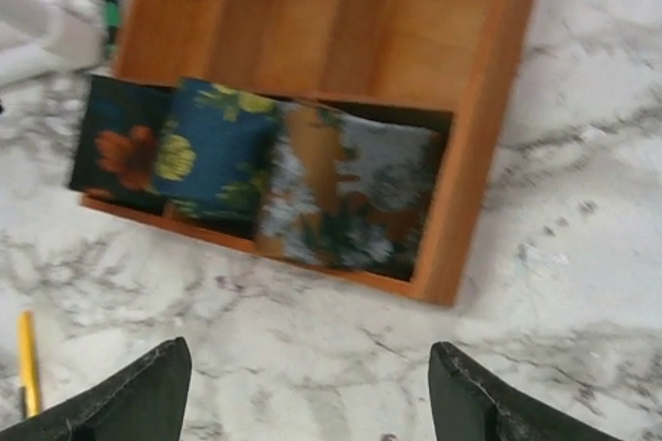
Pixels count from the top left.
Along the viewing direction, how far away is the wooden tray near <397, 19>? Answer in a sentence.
That's 33.1 cm.
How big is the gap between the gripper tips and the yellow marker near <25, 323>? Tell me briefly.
About 41.5 cm.
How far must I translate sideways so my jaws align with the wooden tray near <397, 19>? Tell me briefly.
4.7 cm right.
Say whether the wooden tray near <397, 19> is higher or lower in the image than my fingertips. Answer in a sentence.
In the image, the wooden tray near <397, 19> appears higher than the fingertips.
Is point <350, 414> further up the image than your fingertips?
No.
